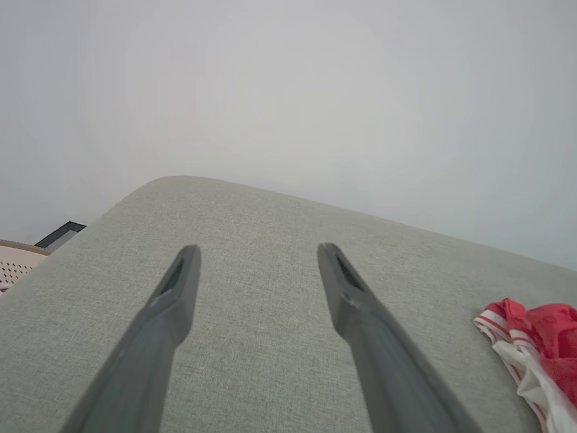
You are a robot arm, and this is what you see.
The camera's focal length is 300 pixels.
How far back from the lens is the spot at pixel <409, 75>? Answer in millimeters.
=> 556 millimeters
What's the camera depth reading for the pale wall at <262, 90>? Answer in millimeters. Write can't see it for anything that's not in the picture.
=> 596 millimeters
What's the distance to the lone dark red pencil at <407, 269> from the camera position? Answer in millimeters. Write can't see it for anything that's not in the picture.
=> can't see it
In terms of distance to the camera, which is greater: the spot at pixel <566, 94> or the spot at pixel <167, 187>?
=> The spot at pixel <566, 94>
